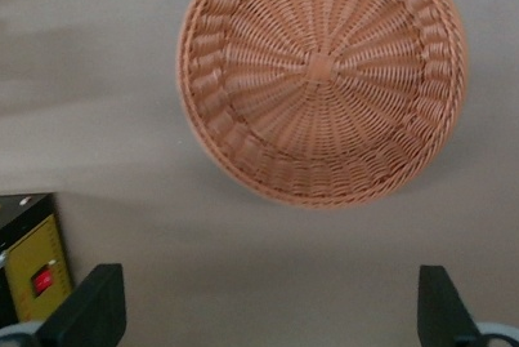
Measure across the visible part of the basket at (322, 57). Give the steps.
Actual size ~ 28.8 cm
Edges: (178, 64), (465, 64)
Apparent size = 465 - 178 = 287 px
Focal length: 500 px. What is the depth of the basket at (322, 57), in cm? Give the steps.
Distance from the camera = focal length * actual size / apparent size = 500 * 28.8 / 287 = 50.2 cm
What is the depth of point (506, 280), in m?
0.611
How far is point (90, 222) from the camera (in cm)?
62.4
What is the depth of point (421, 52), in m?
0.529
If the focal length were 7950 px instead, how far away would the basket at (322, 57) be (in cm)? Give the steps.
Distance from the camera = focal length * actual size / apparent size = 7950 * 28.8 / 287 = 797.8 cm
